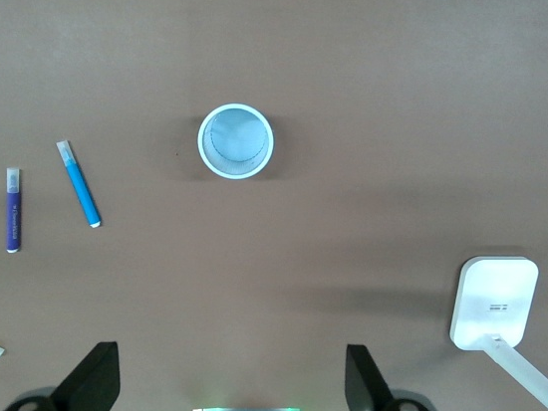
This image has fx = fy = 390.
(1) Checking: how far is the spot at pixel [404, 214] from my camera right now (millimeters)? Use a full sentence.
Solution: The spot at pixel [404, 214] lies at roughly 598 millimetres from the camera.
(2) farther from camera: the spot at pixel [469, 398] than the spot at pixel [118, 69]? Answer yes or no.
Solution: yes
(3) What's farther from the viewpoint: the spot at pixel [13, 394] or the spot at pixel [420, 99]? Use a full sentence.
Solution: For the spot at pixel [13, 394] versus the spot at pixel [420, 99], the deeper object is the spot at pixel [13, 394].
